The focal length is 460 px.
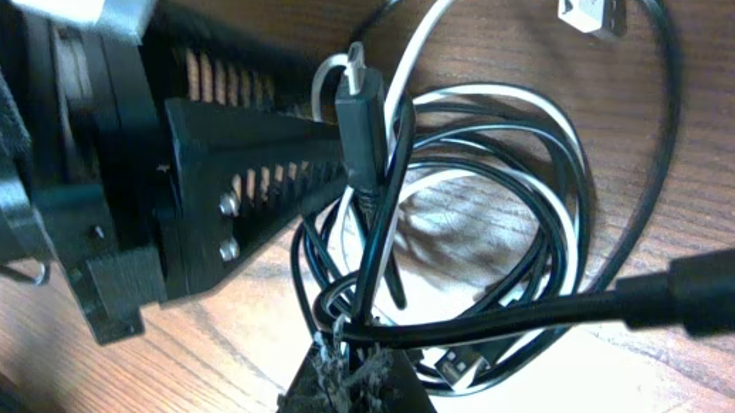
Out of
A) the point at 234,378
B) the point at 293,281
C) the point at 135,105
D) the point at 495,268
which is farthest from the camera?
the point at 234,378

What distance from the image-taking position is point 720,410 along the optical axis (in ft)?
0.502

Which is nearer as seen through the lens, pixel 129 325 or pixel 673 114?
pixel 129 325

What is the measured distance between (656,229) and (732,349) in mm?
44

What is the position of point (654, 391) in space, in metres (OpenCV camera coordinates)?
(0.098, 0.063, 0.160)

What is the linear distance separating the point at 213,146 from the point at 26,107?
4.2 cm

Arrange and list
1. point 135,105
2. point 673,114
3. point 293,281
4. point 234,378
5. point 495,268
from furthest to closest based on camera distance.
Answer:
point 234,378 > point 293,281 > point 495,268 > point 673,114 > point 135,105

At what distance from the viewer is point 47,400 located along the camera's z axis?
0.342 metres

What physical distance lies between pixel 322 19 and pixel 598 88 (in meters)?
0.110

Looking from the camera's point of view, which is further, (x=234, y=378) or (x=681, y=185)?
(x=234, y=378)

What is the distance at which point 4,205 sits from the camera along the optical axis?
103mm

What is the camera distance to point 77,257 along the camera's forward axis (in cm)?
9.9

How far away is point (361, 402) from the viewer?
0.067 metres

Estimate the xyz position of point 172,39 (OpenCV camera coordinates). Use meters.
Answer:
(-0.061, -0.052, 0.141)

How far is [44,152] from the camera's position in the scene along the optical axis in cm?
9.8

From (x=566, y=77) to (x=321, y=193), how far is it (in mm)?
91

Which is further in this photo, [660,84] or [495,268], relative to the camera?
[495,268]

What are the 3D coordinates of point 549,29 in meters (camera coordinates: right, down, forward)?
(0.061, -0.060, 0.158)

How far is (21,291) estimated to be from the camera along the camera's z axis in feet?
1.097

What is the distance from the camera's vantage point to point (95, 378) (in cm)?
30.8

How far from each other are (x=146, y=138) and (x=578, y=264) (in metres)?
0.137

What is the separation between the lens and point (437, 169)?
0.175 m
